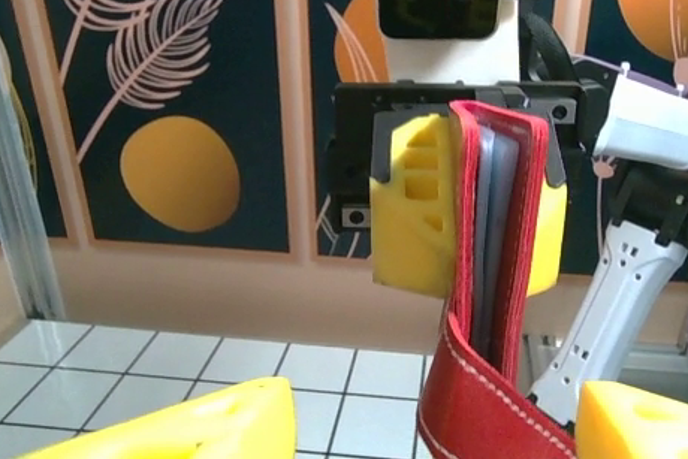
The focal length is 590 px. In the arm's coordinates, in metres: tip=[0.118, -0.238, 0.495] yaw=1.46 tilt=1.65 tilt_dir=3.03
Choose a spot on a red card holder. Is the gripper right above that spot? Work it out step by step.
Red card holder: pixel (470, 399)
Where the gripper would land: below the picture
Gap right in the picture: about 0.008 m
Gap up in the picture: about 0.026 m
Picture right, in the arm's axes = (cos(yaw), sin(yaw)) = (cos(1.46), sin(1.46)) = (0.111, 0.994)
Picture up, in the arm's axes = (-sin(yaw), cos(yaw)) = (-0.994, 0.111)
Move = gap right * picture right + gap up * picture up = 0.008 * (0.111, 0.994) + 0.026 * (-0.994, 0.111) = (-0.025, 0.011) m
New position = tip + move = (0.118, -0.238) + (-0.025, 0.011) = (0.093, -0.227) m
Length of the move = sqrt((-0.025)^2 + 0.011^2) = 0.027 m
Lined up (within 0.02 m)? 0.027 >= 0.02, so no
